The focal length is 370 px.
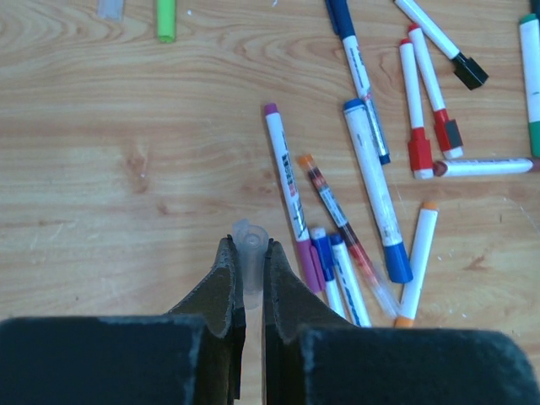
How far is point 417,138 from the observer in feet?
0.952

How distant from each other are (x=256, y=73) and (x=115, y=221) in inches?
5.69

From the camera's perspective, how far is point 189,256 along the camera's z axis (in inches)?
9.91

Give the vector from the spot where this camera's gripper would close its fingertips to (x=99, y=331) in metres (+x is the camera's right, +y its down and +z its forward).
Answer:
(-0.010, -0.007, -0.116)

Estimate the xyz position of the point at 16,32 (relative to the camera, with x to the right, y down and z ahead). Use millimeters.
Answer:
(-162, -109, 227)

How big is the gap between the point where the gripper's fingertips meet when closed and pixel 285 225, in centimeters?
12.2

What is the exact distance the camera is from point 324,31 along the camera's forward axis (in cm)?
28.1

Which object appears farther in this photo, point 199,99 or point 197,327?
point 199,99

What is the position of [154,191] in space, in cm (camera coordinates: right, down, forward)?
(-7.9, -0.7, 24.7)

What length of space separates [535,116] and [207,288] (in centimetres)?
35.0

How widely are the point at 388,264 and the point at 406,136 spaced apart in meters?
0.104

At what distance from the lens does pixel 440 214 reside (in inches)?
11.96

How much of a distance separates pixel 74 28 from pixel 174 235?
0.152m

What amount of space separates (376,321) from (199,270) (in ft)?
0.475

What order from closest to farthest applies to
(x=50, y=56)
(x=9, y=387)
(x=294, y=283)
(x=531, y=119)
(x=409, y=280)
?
(x=9, y=387), (x=294, y=283), (x=50, y=56), (x=409, y=280), (x=531, y=119)

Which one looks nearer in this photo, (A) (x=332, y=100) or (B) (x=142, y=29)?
(B) (x=142, y=29)

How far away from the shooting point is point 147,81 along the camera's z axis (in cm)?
24.7

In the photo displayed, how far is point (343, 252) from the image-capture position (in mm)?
269

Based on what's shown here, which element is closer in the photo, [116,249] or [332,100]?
[116,249]

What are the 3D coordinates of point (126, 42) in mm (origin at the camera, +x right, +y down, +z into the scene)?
(-97, -108, 244)

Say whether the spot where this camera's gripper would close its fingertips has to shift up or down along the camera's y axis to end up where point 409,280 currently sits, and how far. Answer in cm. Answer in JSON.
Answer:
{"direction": "down", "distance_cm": 4.1}

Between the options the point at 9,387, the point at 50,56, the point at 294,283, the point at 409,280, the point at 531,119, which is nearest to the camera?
the point at 9,387

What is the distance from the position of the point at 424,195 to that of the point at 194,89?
0.653 ft

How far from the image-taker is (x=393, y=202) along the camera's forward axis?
0.293m

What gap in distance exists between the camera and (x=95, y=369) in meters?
0.031

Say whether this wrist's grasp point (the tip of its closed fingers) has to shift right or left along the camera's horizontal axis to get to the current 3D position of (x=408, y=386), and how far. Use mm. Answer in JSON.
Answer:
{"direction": "right", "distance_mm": 18}

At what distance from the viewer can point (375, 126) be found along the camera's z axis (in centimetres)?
27.8
